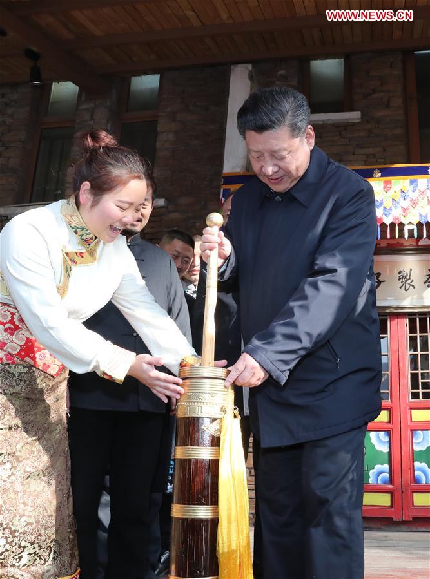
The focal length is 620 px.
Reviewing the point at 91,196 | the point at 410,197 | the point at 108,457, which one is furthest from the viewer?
the point at 410,197

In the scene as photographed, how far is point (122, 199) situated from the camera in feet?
7.14

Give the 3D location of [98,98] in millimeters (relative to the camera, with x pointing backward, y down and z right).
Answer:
(-8164, -2506, -1519)

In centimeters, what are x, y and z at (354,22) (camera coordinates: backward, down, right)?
(-679, -291, 152)

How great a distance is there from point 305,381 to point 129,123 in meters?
7.00

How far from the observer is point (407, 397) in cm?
649

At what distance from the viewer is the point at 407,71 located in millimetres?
7375

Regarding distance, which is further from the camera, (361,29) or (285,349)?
(361,29)

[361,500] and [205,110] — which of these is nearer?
[361,500]

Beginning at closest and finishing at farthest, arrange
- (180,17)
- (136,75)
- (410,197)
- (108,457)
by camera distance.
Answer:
(108,457)
(410,197)
(180,17)
(136,75)

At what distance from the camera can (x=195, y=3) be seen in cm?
653

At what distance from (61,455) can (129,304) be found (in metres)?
0.65

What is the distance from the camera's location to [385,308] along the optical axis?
6.53 metres

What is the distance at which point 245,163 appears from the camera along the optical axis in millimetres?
6184

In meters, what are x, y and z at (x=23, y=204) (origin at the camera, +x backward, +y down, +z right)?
(-7.76, -1.06, -2.38)

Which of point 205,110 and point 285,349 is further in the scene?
point 205,110

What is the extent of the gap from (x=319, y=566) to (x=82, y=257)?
1236 mm

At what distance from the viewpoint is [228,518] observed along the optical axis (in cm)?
167

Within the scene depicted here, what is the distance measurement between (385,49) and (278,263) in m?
6.22

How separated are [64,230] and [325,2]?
17.4ft

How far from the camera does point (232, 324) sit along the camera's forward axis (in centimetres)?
260

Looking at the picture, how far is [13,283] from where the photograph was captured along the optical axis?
1.95m

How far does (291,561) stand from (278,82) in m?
6.57
